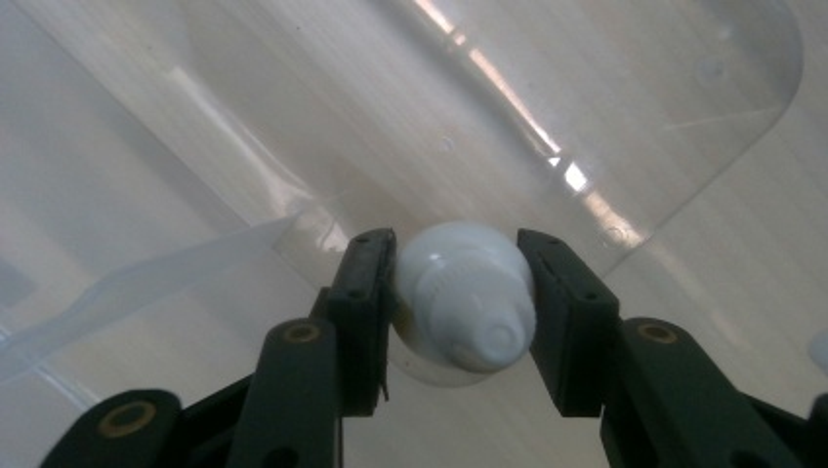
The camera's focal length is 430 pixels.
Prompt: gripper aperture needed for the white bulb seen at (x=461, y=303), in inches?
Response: 1.1 in

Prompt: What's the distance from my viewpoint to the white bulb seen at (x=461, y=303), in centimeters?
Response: 7.4 cm

